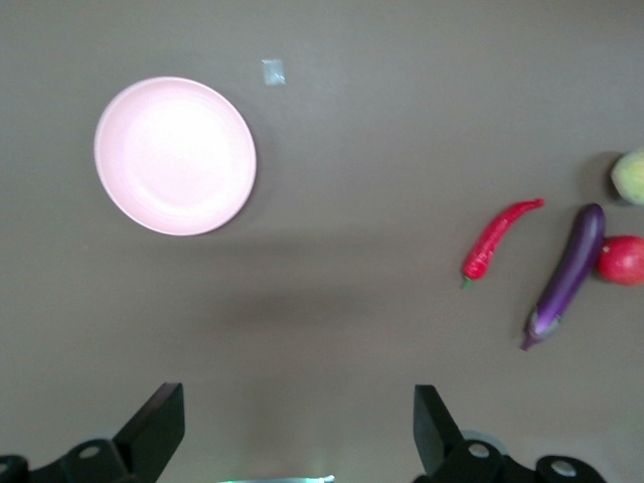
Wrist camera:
**Question:** fingertips to the pink plate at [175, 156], full move in tool frame pls
In mm, please. Format: JSON Count right and down and forward as positive.
**Answer:** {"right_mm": -187, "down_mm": -149, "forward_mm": 362}

